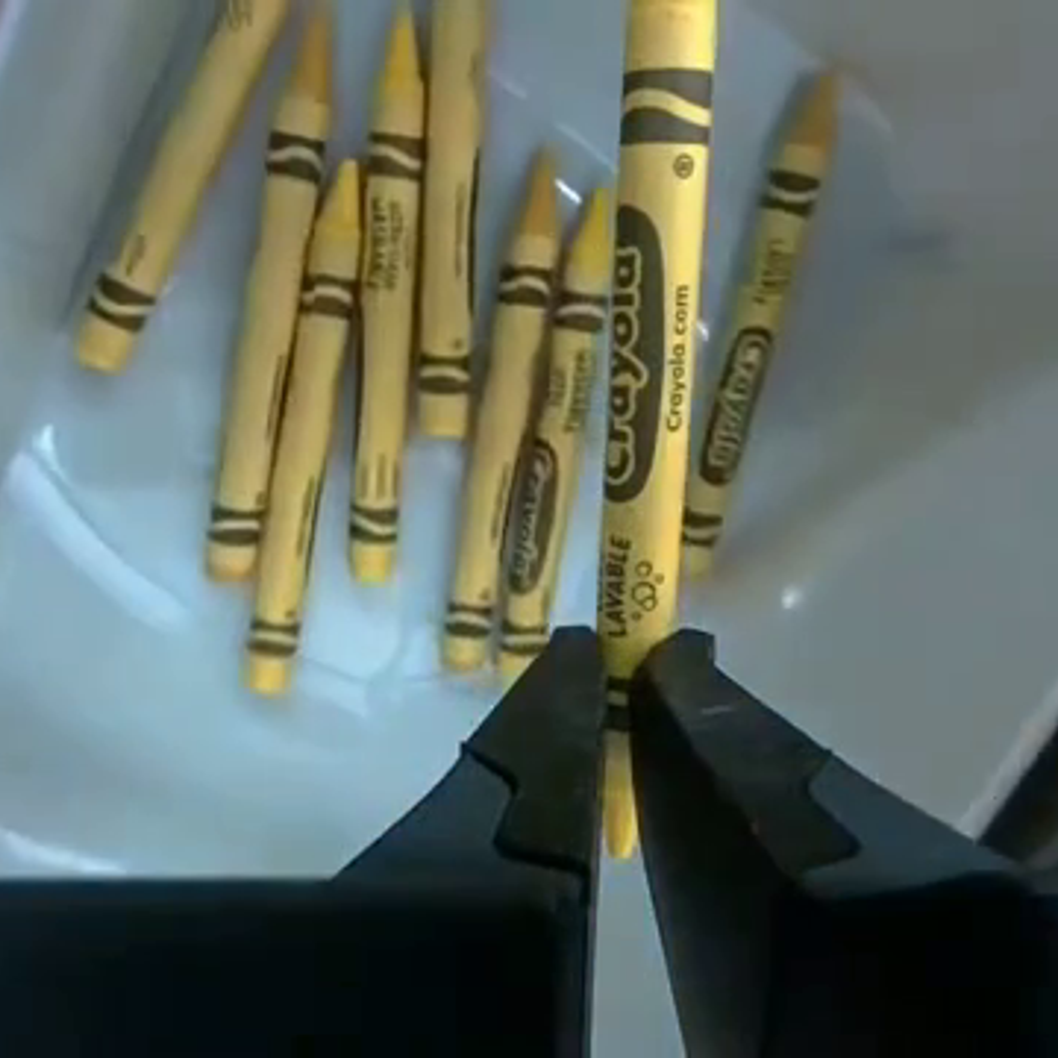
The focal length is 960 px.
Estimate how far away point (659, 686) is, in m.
0.090
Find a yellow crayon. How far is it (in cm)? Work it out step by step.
Location: (330, 289)
Edges: (263, 691), (351, 164)
Apparent size = sqrt((351 - 263)^2 + (691 - 164)^2) = 534 px
Actual size ≈ 9.2 cm
Distance from the camera = focal length * actual size / apparent size = 960 * 9.2 / 534 = 16.5 cm
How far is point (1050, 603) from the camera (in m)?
0.118
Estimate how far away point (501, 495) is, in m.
0.171
